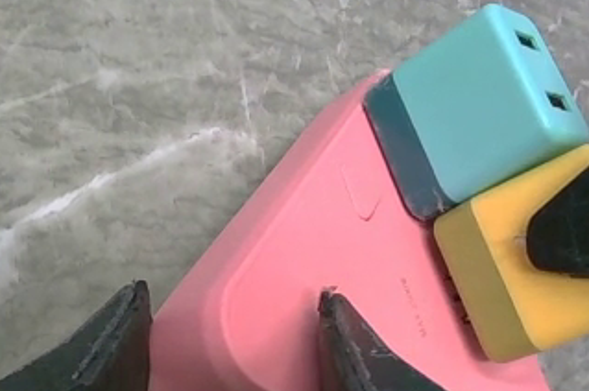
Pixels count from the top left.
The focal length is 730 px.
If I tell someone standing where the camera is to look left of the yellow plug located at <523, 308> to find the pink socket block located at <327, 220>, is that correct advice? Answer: Yes
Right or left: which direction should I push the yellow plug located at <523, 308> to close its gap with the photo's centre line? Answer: Left
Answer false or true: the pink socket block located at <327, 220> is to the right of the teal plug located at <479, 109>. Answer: False
